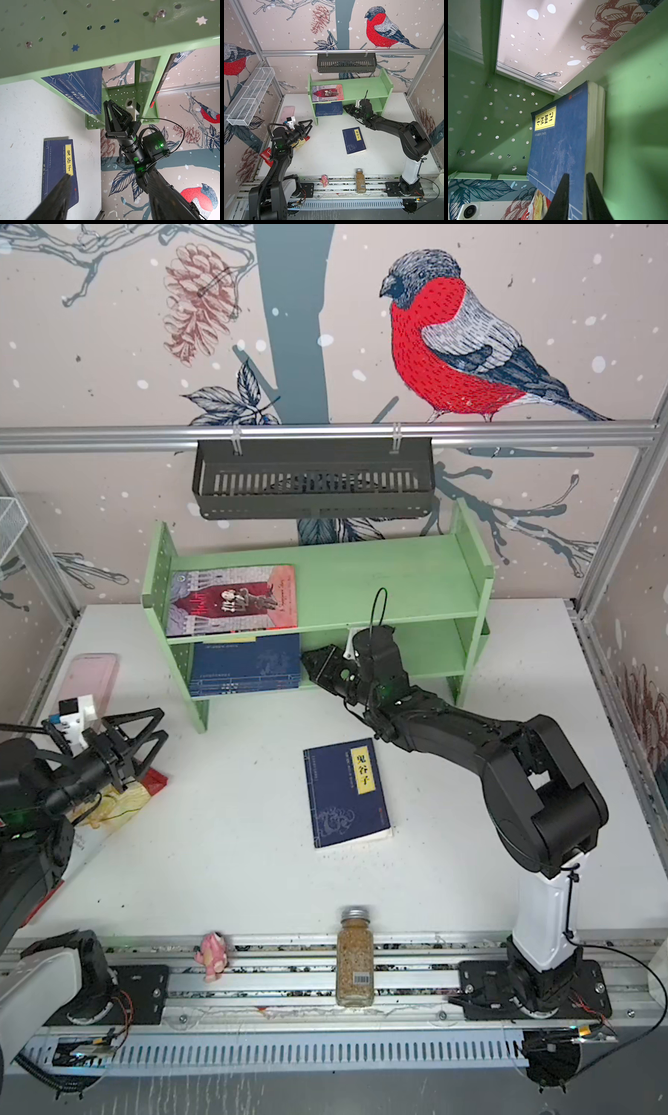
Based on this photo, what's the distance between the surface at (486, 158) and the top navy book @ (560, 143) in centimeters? approx. 17.1 centimeters
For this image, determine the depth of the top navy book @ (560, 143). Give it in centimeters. approx. 16.4 centimeters
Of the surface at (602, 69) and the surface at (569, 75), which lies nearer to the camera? the surface at (602, 69)
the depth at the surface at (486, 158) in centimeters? approx. 25.9 centimeters
